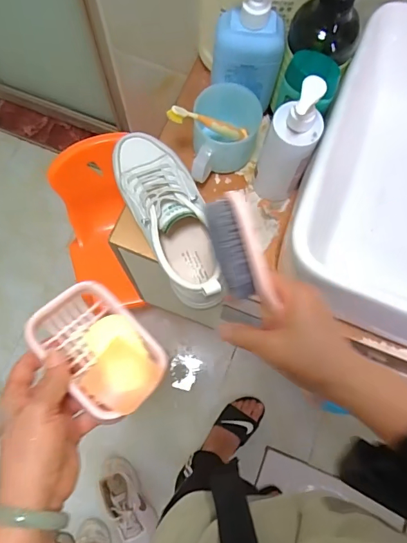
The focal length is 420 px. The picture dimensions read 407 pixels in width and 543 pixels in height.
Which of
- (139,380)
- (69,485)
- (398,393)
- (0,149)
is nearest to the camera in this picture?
(398,393)

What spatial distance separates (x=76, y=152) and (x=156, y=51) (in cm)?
25.3

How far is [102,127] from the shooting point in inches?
53.40

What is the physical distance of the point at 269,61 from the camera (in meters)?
0.499

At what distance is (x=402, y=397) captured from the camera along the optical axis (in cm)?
30.1

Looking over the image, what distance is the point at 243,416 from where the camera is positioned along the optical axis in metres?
1.166

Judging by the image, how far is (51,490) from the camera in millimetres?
310

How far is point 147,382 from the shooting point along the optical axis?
389 mm

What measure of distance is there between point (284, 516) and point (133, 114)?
87.9 centimetres

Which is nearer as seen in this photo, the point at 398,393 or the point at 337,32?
the point at 398,393

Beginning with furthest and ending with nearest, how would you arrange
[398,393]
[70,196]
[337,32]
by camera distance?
[70,196] → [337,32] → [398,393]

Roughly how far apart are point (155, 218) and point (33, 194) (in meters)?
0.958

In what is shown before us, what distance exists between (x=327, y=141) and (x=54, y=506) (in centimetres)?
42.0

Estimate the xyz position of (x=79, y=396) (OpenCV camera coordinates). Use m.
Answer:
(-0.109, 0.110, 0.369)

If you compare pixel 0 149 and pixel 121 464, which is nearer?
pixel 121 464

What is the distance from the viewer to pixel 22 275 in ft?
4.238

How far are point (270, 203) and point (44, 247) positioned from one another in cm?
93.1

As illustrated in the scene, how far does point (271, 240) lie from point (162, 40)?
0.497m

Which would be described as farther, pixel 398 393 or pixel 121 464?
pixel 121 464

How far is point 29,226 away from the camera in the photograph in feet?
4.247

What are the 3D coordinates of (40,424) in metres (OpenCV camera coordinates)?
(-0.123, 0.115, 0.318)

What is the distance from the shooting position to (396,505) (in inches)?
12.38

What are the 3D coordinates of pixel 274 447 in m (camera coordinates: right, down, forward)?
(0.200, 0.494, 1.181)
